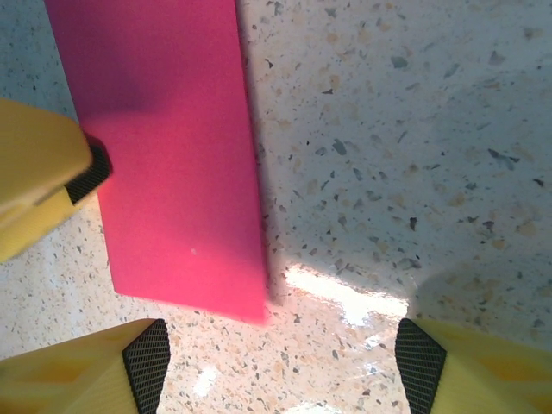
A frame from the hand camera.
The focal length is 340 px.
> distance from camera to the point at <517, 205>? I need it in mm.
79 millimetres
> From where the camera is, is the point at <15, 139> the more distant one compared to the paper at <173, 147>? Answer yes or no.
no
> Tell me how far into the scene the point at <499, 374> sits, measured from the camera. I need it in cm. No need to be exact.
7 centimetres
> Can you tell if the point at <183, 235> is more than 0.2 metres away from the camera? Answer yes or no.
no
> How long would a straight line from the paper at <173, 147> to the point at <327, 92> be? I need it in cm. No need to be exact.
6 centimetres
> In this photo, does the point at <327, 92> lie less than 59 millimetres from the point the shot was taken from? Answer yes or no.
no
